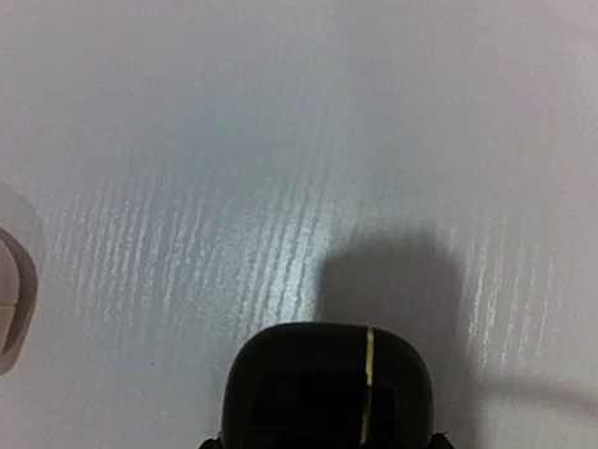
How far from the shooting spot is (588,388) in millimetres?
90

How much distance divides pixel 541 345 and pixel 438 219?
4.2 centimetres

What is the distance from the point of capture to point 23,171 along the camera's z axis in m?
0.12

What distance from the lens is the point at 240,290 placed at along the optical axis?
0.10 m

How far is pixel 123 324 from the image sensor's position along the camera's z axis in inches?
4.13

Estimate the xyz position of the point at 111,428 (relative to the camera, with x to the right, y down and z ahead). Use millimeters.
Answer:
(-51, 54, 100)

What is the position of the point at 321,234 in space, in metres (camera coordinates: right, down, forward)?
(0.005, 0.002, 0.104)

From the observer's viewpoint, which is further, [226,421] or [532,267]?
[532,267]

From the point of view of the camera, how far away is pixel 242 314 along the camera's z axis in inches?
4.04

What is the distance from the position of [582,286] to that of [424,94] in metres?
0.07

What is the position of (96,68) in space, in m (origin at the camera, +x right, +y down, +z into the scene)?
(-0.064, -0.049, 0.119)

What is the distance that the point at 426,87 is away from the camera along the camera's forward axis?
108 millimetres

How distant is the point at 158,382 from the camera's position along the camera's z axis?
101 mm

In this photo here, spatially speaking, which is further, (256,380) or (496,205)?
(496,205)

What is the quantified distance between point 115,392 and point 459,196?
0.10 meters

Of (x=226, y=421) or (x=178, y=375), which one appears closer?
(x=226, y=421)

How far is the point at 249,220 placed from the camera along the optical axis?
0.11 meters

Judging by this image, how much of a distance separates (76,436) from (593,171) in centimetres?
16.3

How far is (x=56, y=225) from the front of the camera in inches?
4.39

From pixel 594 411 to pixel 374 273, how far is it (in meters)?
0.07

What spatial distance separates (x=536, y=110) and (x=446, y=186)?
36 mm
